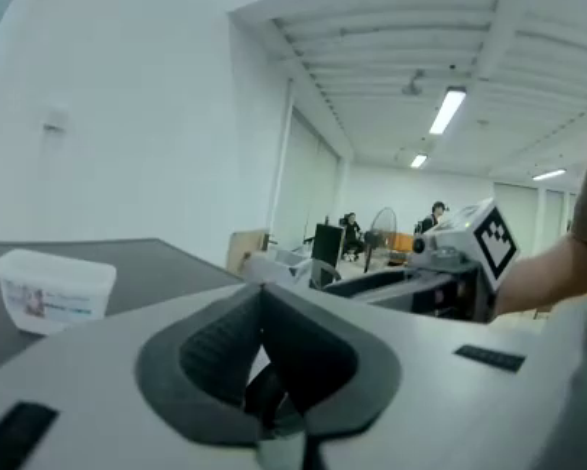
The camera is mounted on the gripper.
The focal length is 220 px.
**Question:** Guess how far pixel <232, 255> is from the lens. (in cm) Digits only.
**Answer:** 181.9

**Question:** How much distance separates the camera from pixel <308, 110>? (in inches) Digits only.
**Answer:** 110.6

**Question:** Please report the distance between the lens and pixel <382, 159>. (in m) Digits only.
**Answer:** 5.215

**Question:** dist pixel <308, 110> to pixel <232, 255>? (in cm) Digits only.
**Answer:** 231.6

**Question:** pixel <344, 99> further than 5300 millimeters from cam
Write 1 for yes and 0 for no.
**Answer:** 0

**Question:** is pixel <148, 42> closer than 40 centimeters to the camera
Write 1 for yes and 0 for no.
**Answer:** 0

